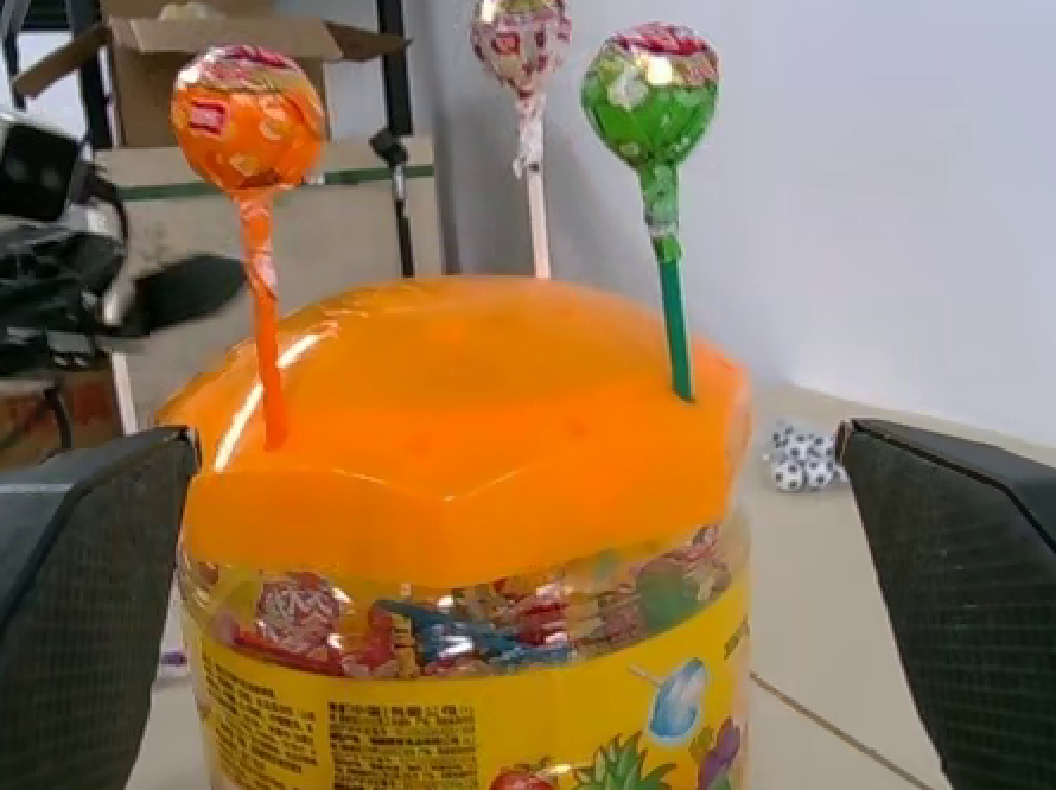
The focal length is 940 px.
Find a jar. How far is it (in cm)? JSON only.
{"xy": [468, 601], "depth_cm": 17.1}
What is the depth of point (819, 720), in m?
0.395
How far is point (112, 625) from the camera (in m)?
0.077
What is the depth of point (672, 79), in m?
0.173
